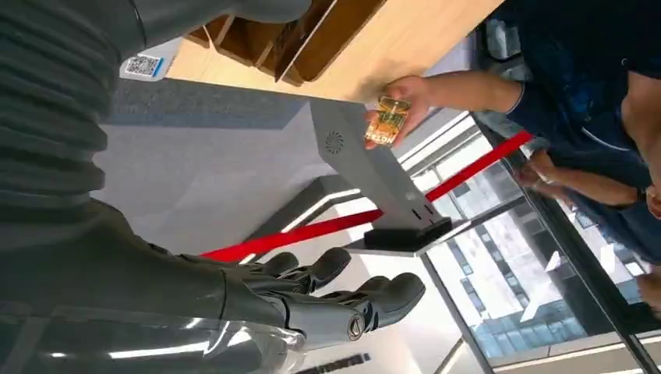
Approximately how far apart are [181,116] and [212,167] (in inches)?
26.54

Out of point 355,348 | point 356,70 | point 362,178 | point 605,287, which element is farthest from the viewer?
point 355,348

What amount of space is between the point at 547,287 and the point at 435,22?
3.965 m

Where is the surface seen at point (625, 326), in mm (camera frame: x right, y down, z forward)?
(2185, 1015, 2480)

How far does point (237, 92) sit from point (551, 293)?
3.719 meters

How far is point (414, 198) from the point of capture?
51.12 inches

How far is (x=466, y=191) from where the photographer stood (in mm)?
3895

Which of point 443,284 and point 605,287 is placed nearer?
point 605,287

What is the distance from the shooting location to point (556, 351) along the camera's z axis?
3.742 m

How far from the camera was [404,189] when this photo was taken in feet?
4.265

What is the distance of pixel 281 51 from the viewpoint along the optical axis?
180 mm

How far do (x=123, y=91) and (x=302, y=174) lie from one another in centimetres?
198.9

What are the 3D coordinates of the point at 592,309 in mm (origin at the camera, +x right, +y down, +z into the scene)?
(2643, 1219, 3380)

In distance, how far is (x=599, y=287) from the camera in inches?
104.08

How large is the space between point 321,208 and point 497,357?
2.709 meters

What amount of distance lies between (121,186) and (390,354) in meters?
2.617

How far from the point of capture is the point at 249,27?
0.688 ft

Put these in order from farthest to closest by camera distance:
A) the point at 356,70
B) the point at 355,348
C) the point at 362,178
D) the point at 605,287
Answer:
the point at 355,348 > the point at 605,287 > the point at 362,178 > the point at 356,70

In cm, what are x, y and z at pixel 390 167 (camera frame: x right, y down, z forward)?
(23.9, -9.0, 135.1)

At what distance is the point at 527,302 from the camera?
3.669 metres

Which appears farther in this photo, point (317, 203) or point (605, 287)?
point (317, 203)

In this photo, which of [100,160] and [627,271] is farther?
[627,271]

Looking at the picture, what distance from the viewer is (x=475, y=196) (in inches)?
150.65
